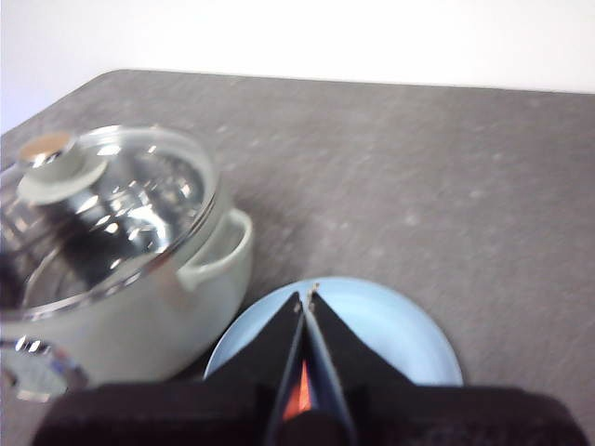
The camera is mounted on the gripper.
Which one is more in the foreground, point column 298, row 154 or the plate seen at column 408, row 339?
the plate seen at column 408, row 339
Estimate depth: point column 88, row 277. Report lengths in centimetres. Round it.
about 44 centimeters
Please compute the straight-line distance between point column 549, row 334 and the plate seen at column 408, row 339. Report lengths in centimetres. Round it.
about 12 centimeters
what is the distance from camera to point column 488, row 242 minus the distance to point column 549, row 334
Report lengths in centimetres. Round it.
about 8 centimeters
